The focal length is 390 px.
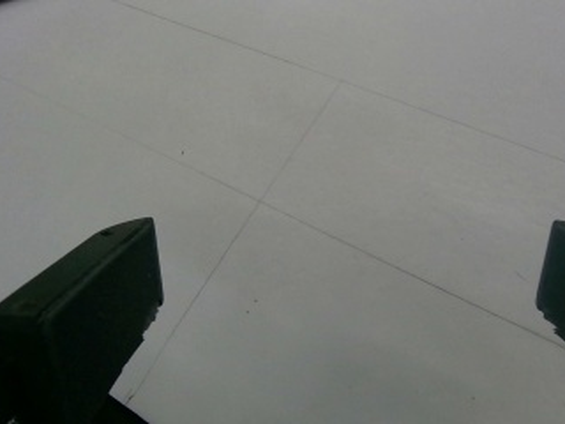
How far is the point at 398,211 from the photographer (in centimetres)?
19.1

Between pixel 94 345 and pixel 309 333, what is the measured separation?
0.378 feet

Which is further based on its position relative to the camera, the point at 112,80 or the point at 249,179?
the point at 112,80

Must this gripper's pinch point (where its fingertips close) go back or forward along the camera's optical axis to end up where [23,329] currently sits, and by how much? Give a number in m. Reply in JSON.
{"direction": "back", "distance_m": 0.053}

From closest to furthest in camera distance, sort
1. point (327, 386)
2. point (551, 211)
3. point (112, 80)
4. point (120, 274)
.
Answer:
point (120, 274)
point (327, 386)
point (551, 211)
point (112, 80)

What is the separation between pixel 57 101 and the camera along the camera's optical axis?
0.830ft

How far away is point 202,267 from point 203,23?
0.18 m

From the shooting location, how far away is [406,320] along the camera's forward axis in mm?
168

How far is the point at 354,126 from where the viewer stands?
0.709 feet

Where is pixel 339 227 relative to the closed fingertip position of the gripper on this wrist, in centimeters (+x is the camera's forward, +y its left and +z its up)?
(8.0, -1.2, -0.1)

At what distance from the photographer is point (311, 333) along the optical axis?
171 millimetres

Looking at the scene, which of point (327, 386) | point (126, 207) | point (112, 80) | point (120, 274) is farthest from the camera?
point (112, 80)

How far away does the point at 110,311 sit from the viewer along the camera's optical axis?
74 mm

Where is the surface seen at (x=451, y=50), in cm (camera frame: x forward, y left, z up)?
(23.1, -10.5, 10.1)

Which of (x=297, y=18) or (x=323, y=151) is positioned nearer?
(x=323, y=151)

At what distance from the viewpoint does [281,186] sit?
0.20 m

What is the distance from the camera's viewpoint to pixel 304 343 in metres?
0.17

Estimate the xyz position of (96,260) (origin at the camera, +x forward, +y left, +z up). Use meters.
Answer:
(0.074, 0.034, -0.009)

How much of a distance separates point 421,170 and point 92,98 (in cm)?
20.6

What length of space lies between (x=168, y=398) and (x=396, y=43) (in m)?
0.23

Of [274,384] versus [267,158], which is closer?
[274,384]

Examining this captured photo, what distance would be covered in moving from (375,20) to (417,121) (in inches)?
3.37

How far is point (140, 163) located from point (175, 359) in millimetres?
110

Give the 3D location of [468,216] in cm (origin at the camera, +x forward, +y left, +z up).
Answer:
(18.5, -9.3, -0.2)

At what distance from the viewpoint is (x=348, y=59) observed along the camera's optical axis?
0.24 meters

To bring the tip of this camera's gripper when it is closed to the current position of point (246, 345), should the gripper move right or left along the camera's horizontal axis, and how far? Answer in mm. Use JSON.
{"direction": "left", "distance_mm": 33}

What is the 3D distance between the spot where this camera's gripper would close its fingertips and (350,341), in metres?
0.08
